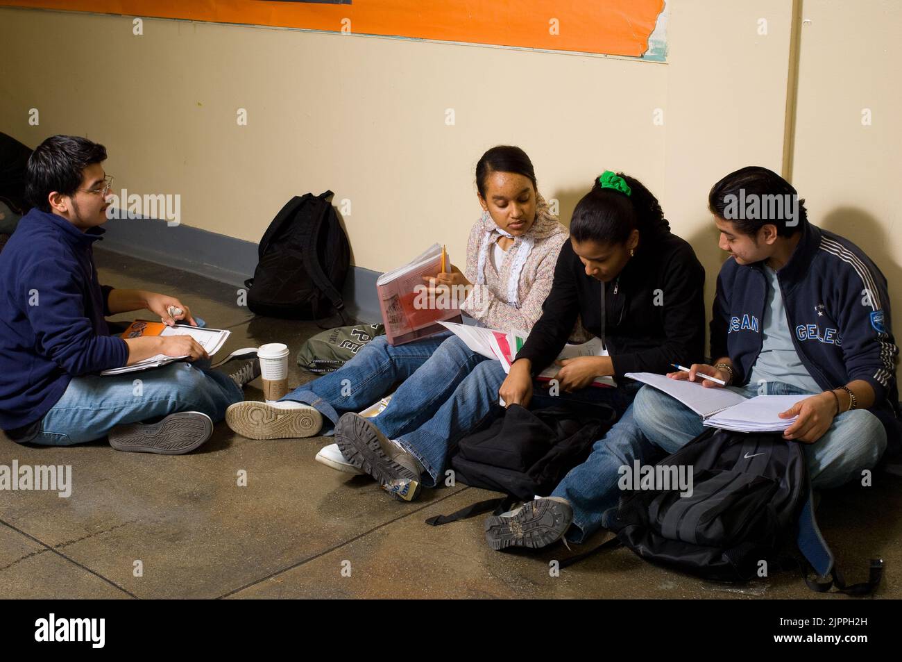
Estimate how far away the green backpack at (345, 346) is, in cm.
408.2
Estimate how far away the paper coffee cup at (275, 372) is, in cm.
367.2
